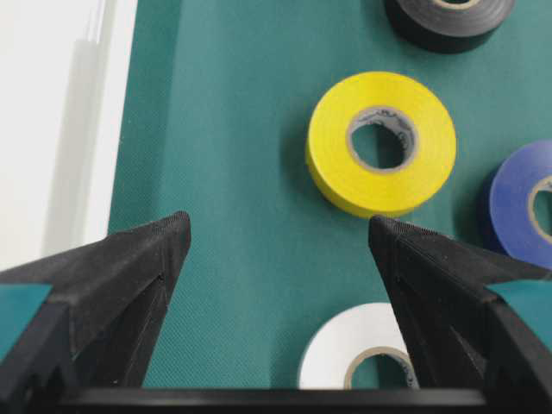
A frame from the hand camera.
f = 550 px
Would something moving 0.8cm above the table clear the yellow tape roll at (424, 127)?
no
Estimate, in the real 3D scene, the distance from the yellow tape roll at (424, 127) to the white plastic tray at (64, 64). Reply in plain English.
The distance separating the yellow tape roll at (424, 127) and the white plastic tray at (64, 64) is roughly 19.3cm.
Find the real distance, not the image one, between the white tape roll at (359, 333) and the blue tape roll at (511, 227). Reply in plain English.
The segment joining the white tape roll at (359, 333) and the blue tape roll at (511, 227) has a length of 9.2cm.
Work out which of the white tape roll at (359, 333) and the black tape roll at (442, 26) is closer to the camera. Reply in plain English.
Weighing the white tape roll at (359, 333) against the black tape roll at (442, 26) for camera distance, the nearer is the white tape roll.
